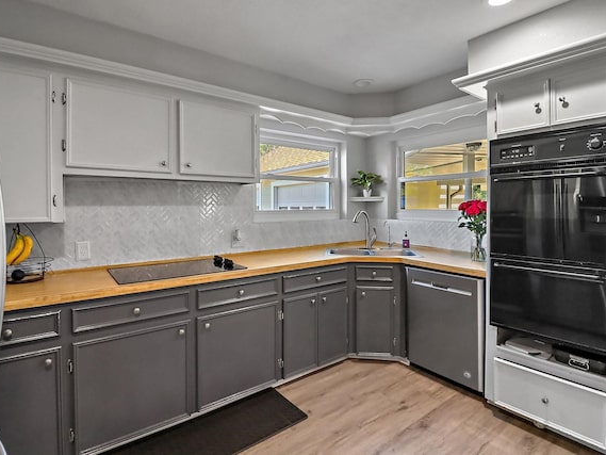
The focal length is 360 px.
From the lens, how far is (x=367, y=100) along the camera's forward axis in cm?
377

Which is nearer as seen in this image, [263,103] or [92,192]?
[92,192]

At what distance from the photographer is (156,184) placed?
2.60m

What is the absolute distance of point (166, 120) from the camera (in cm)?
235

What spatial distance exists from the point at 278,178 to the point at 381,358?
1.85 metres

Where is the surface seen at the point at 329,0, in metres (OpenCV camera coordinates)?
(0.15, -1.32, 2.08)

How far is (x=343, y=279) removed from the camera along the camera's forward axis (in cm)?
295

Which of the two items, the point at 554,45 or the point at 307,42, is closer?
the point at 554,45

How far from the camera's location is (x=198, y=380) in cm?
216

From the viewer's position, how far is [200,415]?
2232mm

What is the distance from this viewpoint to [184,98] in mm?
2443

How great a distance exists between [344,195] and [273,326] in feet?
6.10

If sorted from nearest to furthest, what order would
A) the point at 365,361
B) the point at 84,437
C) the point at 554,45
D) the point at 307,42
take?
the point at 84,437 < the point at 554,45 < the point at 307,42 < the point at 365,361

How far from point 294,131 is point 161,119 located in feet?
4.63

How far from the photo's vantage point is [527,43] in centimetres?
222

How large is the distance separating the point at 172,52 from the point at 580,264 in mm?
2943

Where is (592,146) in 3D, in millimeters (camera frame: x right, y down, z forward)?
(1518, -425, 1916)

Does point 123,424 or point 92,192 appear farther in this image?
point 92,192

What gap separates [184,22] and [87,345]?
6.67 feet

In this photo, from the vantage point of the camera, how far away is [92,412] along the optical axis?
1799 mm

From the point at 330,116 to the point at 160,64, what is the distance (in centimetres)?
153

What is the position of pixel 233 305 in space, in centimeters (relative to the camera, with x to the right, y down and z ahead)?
(-45, 51, 231)

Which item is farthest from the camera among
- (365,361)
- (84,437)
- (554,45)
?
(365,361)
